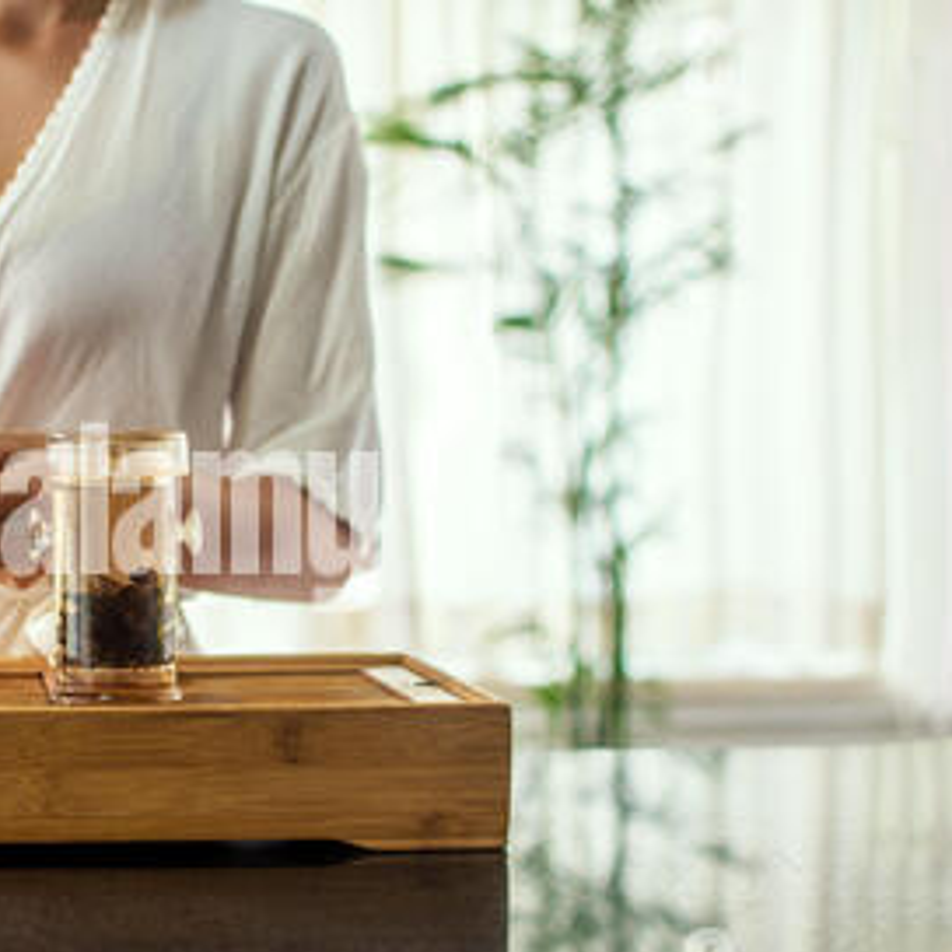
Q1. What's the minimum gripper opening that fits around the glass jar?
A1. About 7 cm

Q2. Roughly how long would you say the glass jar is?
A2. About 14 cm

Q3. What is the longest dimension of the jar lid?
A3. About 8 cm

